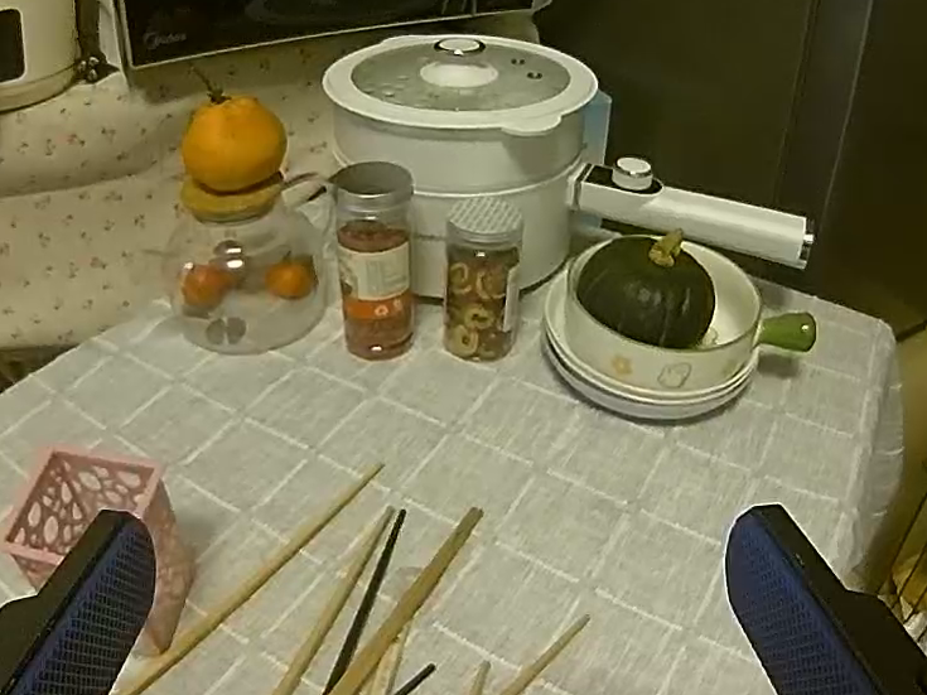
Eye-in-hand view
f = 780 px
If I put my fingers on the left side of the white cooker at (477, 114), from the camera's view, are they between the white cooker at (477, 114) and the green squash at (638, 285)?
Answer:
no
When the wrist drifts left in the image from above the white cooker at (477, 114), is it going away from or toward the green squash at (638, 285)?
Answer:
away from
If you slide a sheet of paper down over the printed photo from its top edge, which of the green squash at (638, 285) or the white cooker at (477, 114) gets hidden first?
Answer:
the white cooker
